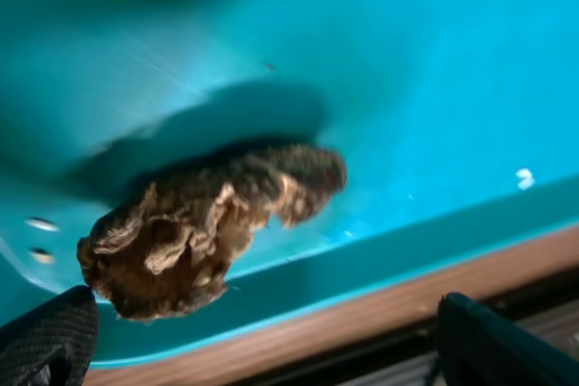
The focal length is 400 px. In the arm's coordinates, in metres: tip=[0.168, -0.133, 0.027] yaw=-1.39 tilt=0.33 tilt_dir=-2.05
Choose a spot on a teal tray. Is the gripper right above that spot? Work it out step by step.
Teal tray: pixel (79, 65)
Spot straight below the gripper: (236, 208)
Offset right in the image: about -0.031 m
Offset up in the image: about 0.051 m
Image right, in the arm's axes = (cos(yaw), sin(yaw)) = (cos(-1.39), sin(-1.39)) = (0.180, -0.984)
Image up, in the arm's axes = (-sin(yaw), cos(yaw)) = (0.984, 0.180)
Move = offset right * image right + offset up * image up = -0.031 * (0.180, -0.984) + 0.051 * (0.984, 0.180) = (0.045, 0.040) m
Target = tip + move = (0.168, -0.133) + (0.045, 0.040) = (0.213, -0.093) m
Length of the move = sqrt(0.045^2 + 0.040^2) = 0.060 m
Lined up (within 0.02 m)? 0.060 >= 0.02, so no
